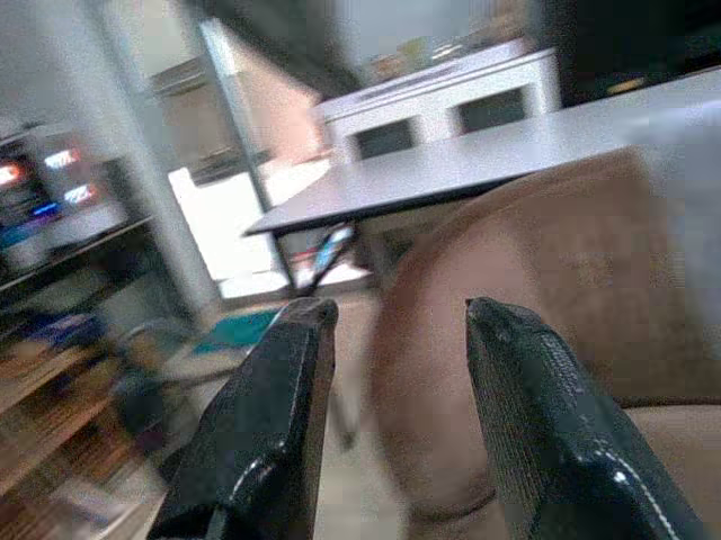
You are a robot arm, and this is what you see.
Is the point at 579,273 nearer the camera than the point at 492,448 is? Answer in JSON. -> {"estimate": false}
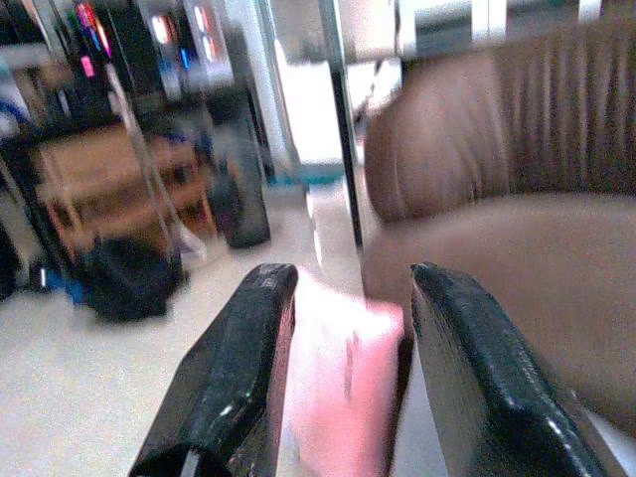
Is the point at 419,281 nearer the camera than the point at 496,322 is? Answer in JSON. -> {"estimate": false}
